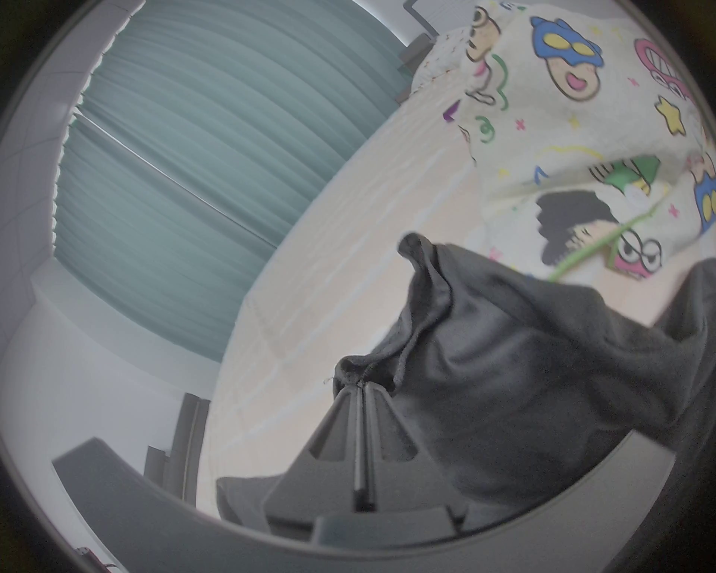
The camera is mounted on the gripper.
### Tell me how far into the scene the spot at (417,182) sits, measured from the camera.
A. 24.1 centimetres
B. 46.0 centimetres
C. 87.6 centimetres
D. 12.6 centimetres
A

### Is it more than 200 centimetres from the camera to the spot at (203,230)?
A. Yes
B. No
B

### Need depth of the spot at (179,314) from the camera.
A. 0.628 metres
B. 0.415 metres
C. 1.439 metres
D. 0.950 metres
C

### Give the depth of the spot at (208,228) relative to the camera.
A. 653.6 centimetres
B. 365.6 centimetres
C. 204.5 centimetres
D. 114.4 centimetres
D

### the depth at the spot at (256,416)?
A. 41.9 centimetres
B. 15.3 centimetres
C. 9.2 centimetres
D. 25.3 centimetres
D

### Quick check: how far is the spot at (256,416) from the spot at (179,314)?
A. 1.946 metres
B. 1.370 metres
A

